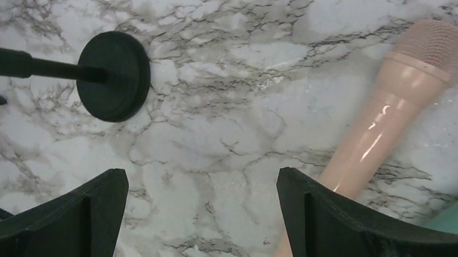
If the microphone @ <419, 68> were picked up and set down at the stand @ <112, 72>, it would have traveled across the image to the left.
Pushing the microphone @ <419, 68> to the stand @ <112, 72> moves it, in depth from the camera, farther
